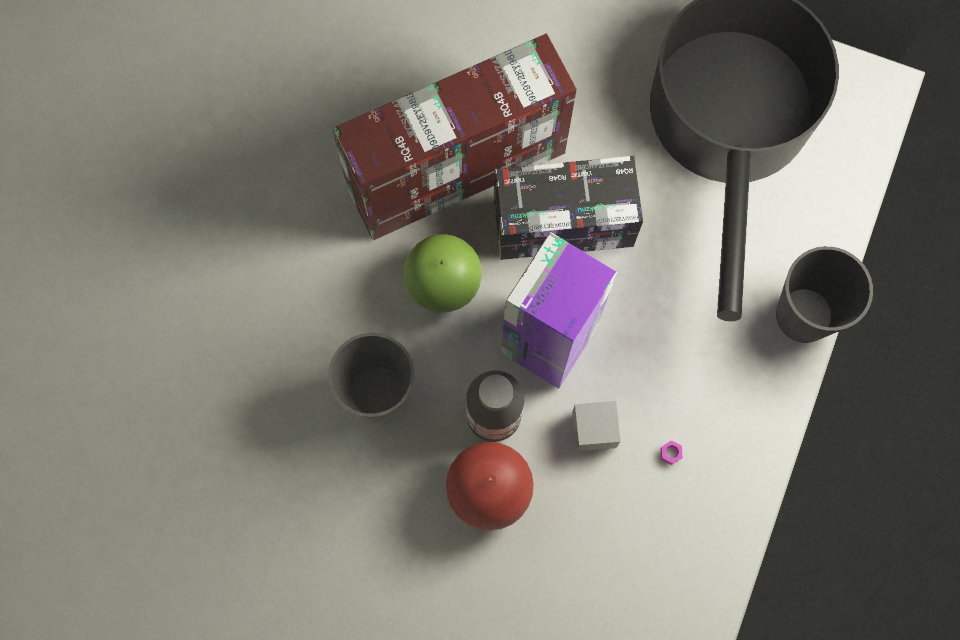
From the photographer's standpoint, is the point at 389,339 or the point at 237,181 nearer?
the point at 389,339

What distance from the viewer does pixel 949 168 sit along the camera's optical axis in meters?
2.16

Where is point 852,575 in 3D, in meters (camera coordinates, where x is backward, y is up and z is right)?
(-2.011, -0.360, 0.525)

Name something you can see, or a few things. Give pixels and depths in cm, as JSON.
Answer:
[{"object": "bottle", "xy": [494, 405], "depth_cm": 124.7}, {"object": "block", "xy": [596, 426], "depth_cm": 131.9}]

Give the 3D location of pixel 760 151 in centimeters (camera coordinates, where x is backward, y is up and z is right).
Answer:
(-132.7, 15.7, 26.1)

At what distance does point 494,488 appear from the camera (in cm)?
126.9

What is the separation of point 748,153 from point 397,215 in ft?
1.10

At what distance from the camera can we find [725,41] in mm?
1451

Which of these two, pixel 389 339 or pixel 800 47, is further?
pixel 800 47

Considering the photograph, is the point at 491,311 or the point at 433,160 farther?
the point at 491,311

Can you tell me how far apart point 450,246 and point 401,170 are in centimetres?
10.8

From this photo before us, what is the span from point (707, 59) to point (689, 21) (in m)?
0.06

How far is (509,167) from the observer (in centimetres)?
138.4

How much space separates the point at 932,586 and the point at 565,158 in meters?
0.97

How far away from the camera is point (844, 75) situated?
1.45 meters

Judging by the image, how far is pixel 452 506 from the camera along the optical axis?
4.240 feet

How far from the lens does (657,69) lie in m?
1.36

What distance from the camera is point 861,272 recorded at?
1300mm
